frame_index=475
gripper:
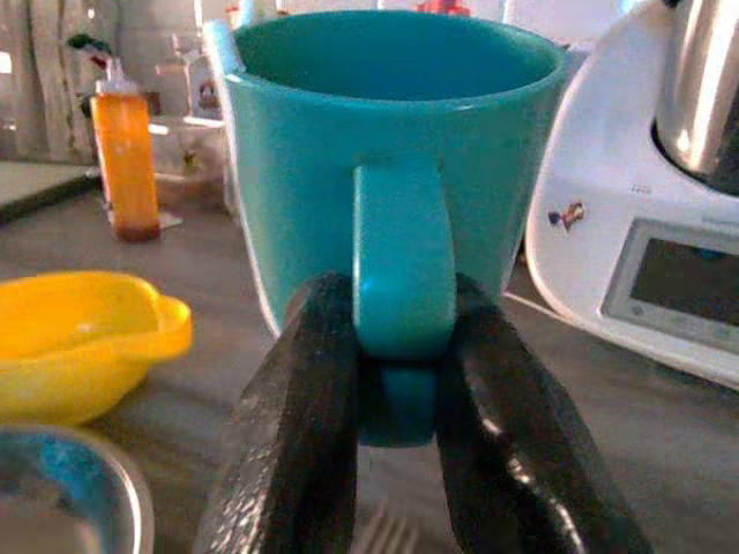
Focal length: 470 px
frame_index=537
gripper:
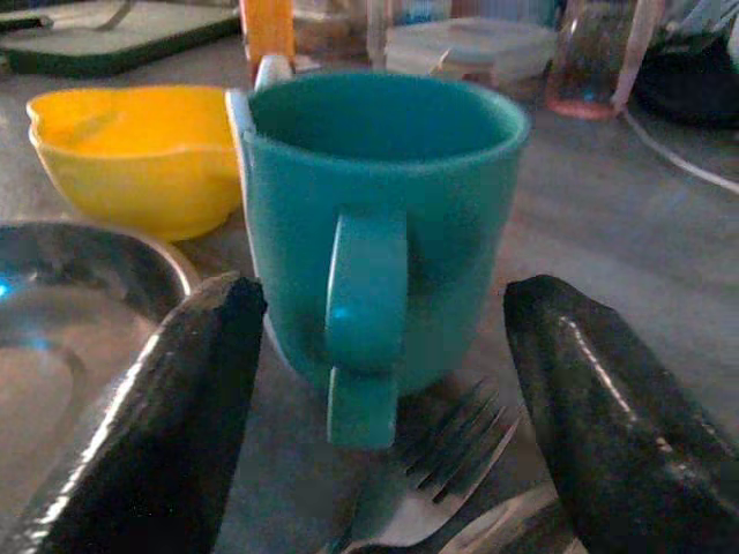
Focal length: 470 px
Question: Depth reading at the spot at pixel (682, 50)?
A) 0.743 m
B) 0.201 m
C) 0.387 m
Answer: C) 0.387 m

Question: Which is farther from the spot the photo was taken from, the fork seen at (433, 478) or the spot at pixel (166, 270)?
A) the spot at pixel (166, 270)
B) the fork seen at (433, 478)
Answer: A) the spot at pixel (166, 270)

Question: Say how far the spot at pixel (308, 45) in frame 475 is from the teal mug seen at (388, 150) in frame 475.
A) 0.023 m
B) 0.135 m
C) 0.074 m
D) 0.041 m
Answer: C) 0.074 m

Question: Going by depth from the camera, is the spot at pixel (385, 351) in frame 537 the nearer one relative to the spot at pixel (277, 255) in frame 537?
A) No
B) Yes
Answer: B) Yes

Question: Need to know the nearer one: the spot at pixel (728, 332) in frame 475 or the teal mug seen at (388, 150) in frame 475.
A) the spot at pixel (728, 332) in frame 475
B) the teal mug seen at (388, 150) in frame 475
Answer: B) the teal mug seen at (388, 150) in frame 475

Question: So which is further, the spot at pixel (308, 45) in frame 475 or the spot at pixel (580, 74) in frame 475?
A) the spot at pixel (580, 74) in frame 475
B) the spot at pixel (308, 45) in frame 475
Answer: A) the spot at pixel (580, 74) in frame 475

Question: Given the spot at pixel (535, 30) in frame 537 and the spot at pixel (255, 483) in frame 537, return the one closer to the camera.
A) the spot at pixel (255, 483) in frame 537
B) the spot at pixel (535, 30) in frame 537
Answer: A) the spot at pixel (255, 483) in frame 537

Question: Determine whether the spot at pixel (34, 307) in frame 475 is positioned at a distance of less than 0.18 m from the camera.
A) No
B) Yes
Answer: A) No

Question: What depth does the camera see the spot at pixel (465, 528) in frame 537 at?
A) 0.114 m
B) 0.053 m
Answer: A) 0.114 m

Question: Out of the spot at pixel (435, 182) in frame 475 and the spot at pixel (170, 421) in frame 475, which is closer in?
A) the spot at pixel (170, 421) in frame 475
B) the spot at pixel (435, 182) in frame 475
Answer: B) the spot at pixel (435, 182) in frame 475

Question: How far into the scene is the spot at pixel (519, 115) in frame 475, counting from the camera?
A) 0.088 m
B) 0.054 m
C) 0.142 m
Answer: A) 0.088 m

